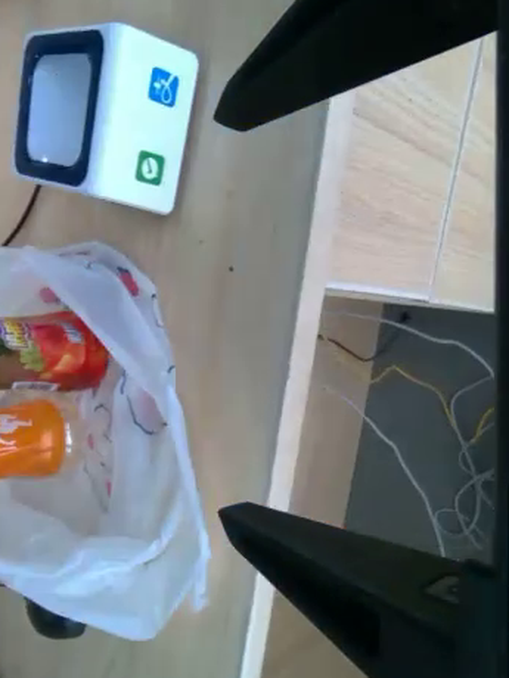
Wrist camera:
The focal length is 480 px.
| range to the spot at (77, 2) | 449 mm |
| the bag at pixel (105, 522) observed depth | 375 mm |
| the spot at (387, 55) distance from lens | 97 mm |
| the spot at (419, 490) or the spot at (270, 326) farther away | the spot at (419, 490) |
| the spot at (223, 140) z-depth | 303 mm |
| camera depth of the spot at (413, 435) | 1212 mm |
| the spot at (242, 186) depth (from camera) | 289 mm |
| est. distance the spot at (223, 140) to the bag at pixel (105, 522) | 291 mm |
